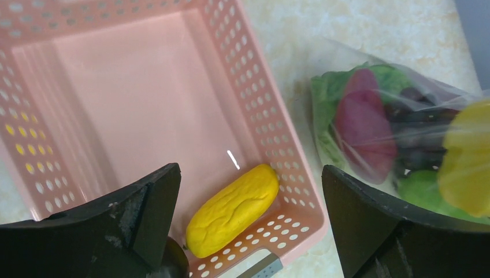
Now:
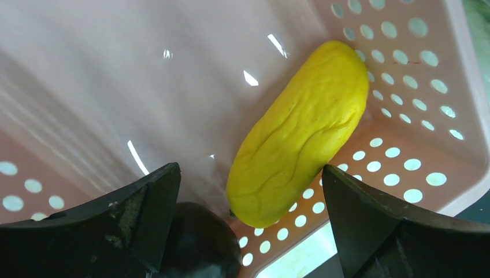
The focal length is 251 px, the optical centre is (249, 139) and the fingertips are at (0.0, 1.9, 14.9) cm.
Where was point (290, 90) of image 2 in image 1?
[238, 180]
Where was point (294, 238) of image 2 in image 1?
[226, 266]
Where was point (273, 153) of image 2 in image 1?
[223, 206]
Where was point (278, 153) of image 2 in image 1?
[226, 206]
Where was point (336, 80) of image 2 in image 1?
[261, 178]
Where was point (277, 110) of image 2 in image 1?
[230, 187]
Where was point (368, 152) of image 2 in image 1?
[275, 221]
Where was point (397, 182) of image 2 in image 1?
[287, 232]
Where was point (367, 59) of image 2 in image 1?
[280, 178]
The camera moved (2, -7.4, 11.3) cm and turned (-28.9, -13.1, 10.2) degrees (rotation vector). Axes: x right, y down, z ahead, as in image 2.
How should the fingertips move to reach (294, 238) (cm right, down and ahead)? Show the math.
In image 1: (226, 266)
Lens distortion: small
Without the rotation = (226, 266) rotated by (28.9, 13.1, -10.2) degrees = (294, 128)
Shift in y = 128 - 238 = -110 px
Pixels from centre = 128 - 139 = -11 px
Depth = (focal length * move down - pixels from centre * move ahead) / shift = (251 * (-7.4) - (-11) * 11.3) / (-110) = (-1857.4 - (-124.3)) / (-110) = -1733.1 / (-110) = 15.8 cm
Right of the camera = (x - centre x) * depth / focal length = (294 - 249) * 15.8 / 251 = 2.8 cm
Down from the camera = (y - centre y) * depth / focal length = (238 - 139) * 15.8 / 251 = 6.2 cm
Offset = (right, down, depth) - fingertips = (2.8, 6.2, 15.8) - (0.0, 1.9, 14.9) = (2.8, 4.3, 0.9) cm
Would closing now pinch that exact spot? no
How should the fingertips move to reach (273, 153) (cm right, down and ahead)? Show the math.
In image 1: (223, 206)
Lens distortion: small
Without the rotation = (223, 206) rotated by (28.9, 13.1, -10.2) degrees = (282, 75)
Shift in y = 75 - 153 = -78 px
Pixels from centre = 75 - 139 = -64 px
Depth = (focal length * move down - pixels from centre * move ahead) / shift = (251 * (-7.4) - (-64) * 11.3) / (-78) = (-1857.4 - (-723.2)) / (-78) = -1134.2 / (-78) = 14.5 cm
Right of the camera = (x - centre x) * depth / focal length = (273 - 249) * 14.5 / 251 = 1.4 cm
Down from the camera = (y - centre y) * depth / focal length = (153 - 139) * 14.5 / 251 = 0.8 cm
Offset = (right, down, depth) - fingertips = (1.4, 0.8, 14.5) - (0.0, 1.9, 14.9) = (1.4, -1.1, -0.4) cm
Would closing now pinch that exact spot? maybe
